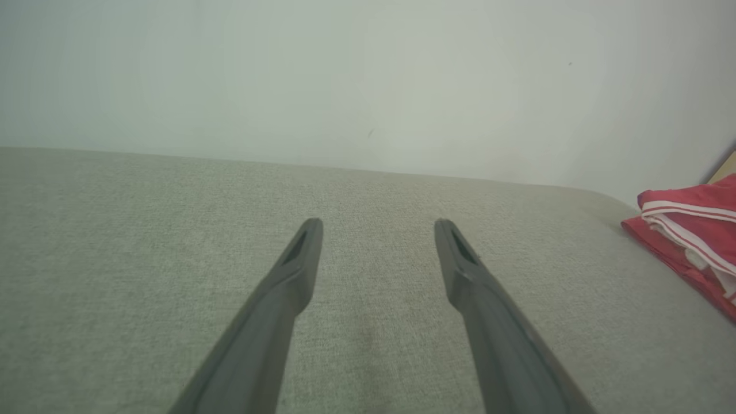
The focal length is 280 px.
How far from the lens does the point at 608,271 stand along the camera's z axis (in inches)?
10.77

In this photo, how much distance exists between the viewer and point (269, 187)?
0.855 feet

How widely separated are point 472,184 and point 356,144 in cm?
22.3

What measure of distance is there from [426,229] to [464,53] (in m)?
0.39

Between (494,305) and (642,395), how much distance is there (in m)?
0.19

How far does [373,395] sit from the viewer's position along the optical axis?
0.424 feet

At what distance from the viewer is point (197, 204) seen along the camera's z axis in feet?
0.70

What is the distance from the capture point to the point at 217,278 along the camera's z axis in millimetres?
160

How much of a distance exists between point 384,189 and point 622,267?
26.9 centimetres

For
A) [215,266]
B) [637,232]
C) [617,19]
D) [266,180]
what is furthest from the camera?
[617,19]

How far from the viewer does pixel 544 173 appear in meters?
0.70

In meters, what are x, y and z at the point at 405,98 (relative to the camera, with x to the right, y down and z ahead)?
(0.064, -0.215, 0.494)

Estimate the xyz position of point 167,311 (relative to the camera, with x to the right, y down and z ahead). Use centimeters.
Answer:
(-10.2, 4.7, 13.7)

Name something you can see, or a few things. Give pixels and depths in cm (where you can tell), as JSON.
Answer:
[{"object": "jersey", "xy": [696, 230]}, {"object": "pale wall", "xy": [368, 75], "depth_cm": 45.6}]

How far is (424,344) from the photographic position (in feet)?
0.51

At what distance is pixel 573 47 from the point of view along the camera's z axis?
529mm

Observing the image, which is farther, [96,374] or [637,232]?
[637,232]

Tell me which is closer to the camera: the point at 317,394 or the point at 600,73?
the point at 317,394
